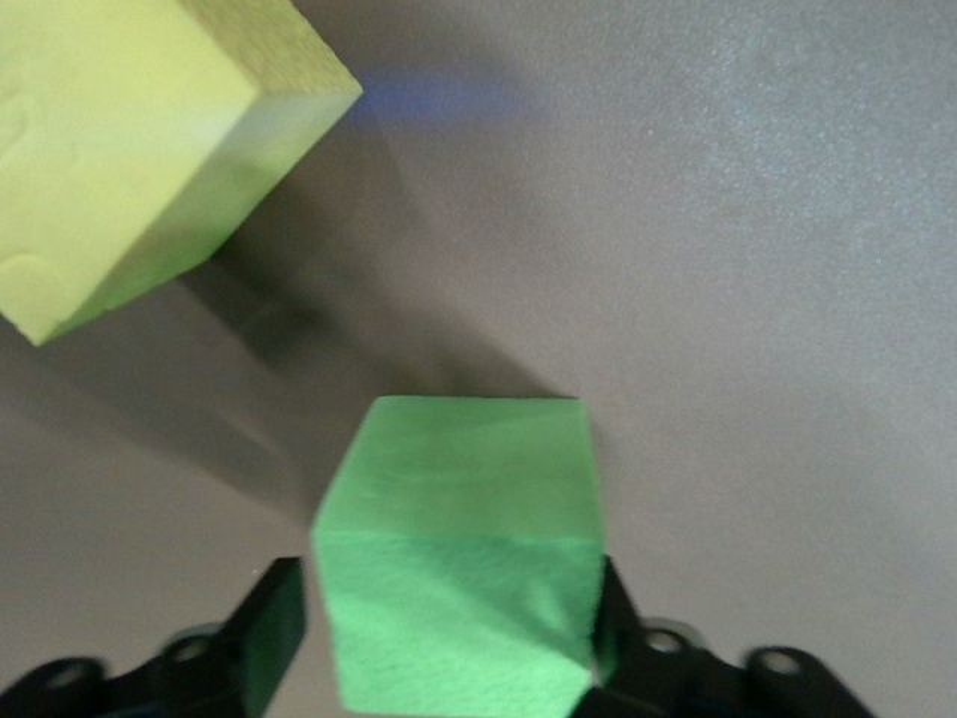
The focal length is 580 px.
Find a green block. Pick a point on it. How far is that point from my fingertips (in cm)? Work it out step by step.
Where the fingertips would meet: pixel (444, 572), depth: about 16.4 cm
Green block: pixel (459, 545), depth: about 11.3 cm
Forward = object depth - fingertip depth = 11.3 - 16.4 = -5.1 cm
Right of the fingertips: about 0.6 cm
Down from the fingertips: about -2.4 cm
Total distance = sqrt(forward^2 + right^2 + down^2) = sqrt((-5.1)^2 + 0.6^2 + (-2.4)^2) = 5.7 cm
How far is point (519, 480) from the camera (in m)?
0.127
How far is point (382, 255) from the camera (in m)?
0.150
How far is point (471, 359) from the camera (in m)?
0.160
